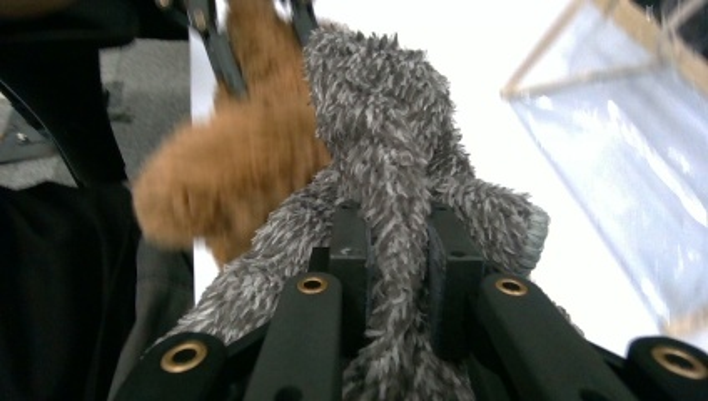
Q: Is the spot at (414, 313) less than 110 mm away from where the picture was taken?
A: yep
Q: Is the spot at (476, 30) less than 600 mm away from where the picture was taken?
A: yep
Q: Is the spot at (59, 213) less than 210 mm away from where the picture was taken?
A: nope
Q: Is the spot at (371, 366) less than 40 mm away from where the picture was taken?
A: nope
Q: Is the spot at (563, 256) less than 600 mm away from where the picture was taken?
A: yep
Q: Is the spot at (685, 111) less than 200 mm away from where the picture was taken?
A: nope
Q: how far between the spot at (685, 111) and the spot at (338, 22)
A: Somewhere around 374 mm.
